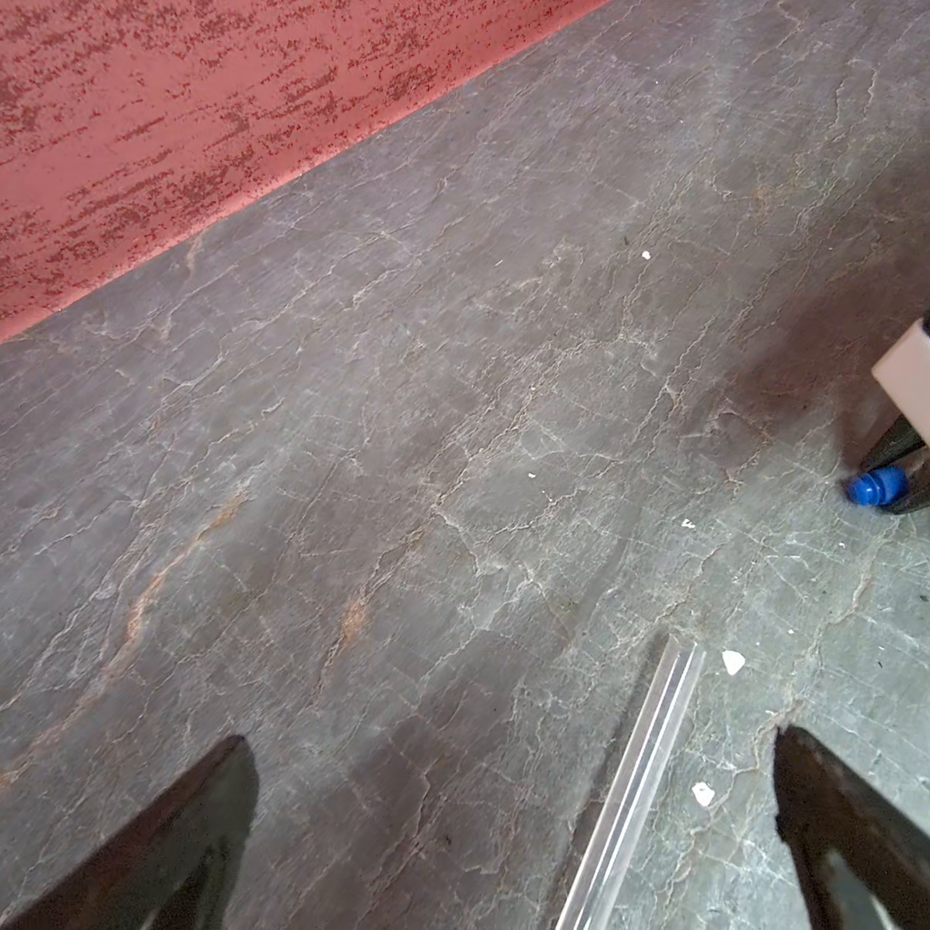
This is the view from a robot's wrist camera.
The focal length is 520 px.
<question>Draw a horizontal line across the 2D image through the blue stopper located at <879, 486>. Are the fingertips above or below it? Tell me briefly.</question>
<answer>In the 2D image, the fingertips are below the blue stopper located at <879, 486>.</answer>
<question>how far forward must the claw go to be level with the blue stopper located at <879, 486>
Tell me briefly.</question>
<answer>144 mm ahead.</answer>
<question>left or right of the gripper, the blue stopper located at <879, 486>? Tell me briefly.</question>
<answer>Right!</answer>
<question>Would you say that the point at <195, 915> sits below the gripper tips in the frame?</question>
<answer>Yes.</answer>
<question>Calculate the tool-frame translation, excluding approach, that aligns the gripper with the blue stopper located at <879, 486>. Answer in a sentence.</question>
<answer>It's 164 mm right and 28 mm down.</answer>
